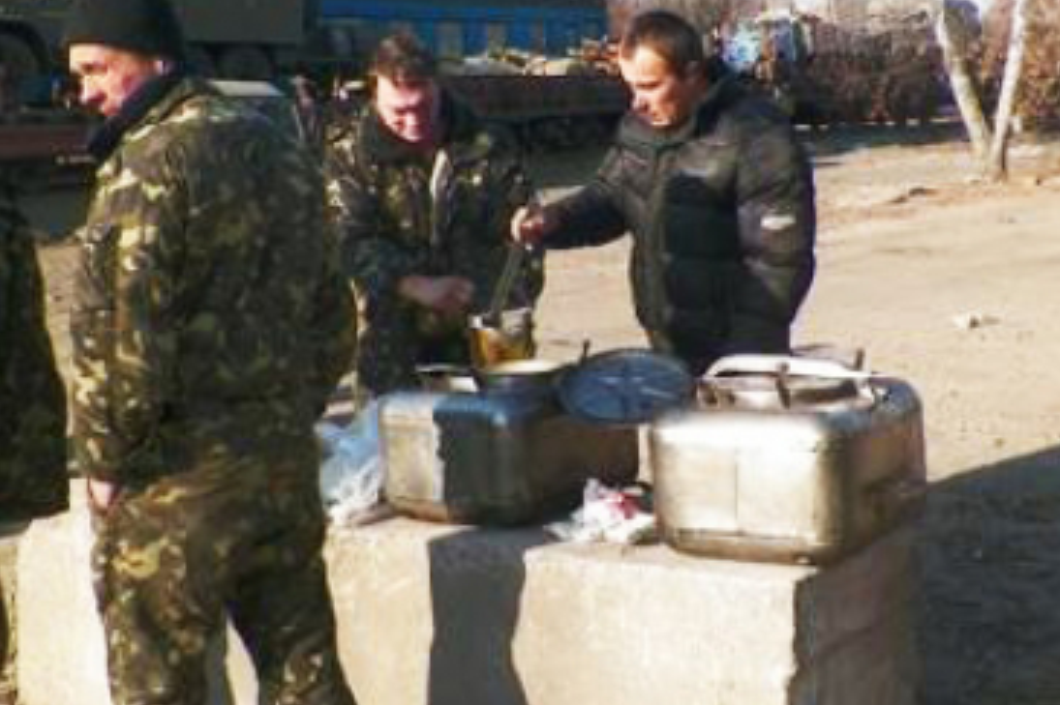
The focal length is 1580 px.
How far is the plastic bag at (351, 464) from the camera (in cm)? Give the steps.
Opposite edges: (359, 405), (366, 522)
Physical size: about 25.8 cm
Size in pixels = sqrt((366 - 359)^2 + (522 - 405)^2) = 117 px
Depth = focal length * physical size / size in pixels = 1580 * 25.8 / 117 = 348.4 cm
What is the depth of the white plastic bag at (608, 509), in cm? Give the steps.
Opposite edges: (549, 525), (654, 531)
Physical size: about 21.7 cm
Size in pixels = sqrt((654 - 549)^2 + (531 - 525)^2) = 105 px
Depth = focal length * physical size / size in pixels = 1580 * 21.7 / 105 = 326.5 cm
